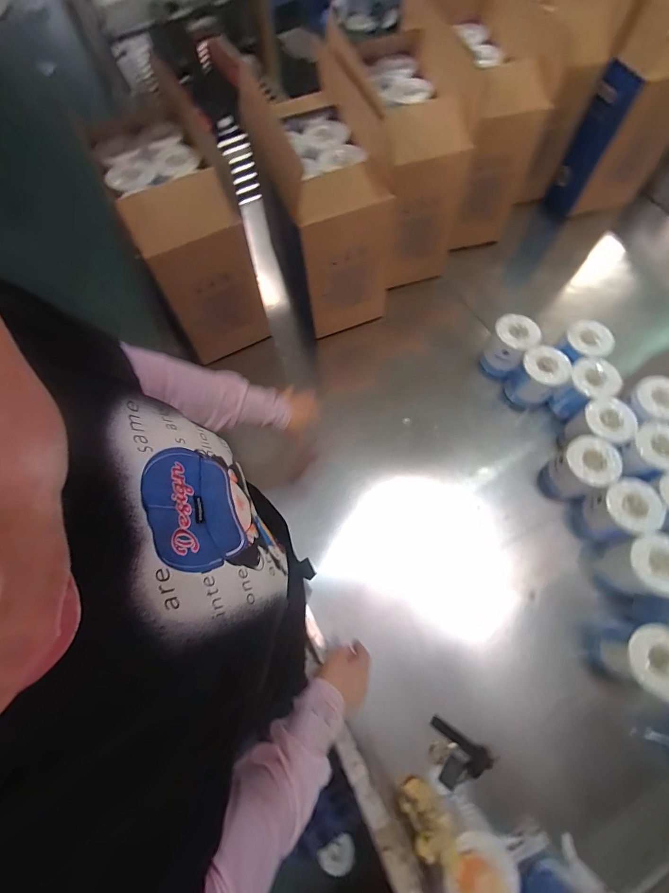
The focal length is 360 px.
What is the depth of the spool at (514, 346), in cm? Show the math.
Edges: (531, 319), (482, 370)
Physical span ≈ 17.6 cm
Span in the image = √((531 − 482)² + (370 − 319)²) = 71 px
Depth = focal length × physical span / span in the image = 360 × 17.6 / 71 = 89.2 cm
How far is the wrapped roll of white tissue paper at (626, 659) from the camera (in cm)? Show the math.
Edges: (586, 661), (668, 661)
Physical span ≈ 14.5 cm
Span in the image = 668 − 586 = 82 px
Depth = focal length × physical span / span in the image = 360 × 14.5 / 82 = 63.7 cm
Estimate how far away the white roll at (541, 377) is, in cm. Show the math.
Edges: (509, 405), (562, 352)
Physical span ≈ 17.7 cm
Span in the image = √((562 − 509)² + (405 − 352)²) = 75 px
Depth = focal length × physical span / span in the image = 360 × 17.7 / 75 = 85.0 cm
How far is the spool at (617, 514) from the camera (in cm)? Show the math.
Edges: (568, 522), (663, 500)
Physical span ≈ 19.5 cm
Span in the image = √((663 − 568)² + (522 − 500)²) = 98 px
Depth = focal length × physical span / span in the image = 360 × 19.5 / 98 = 71.6 cm
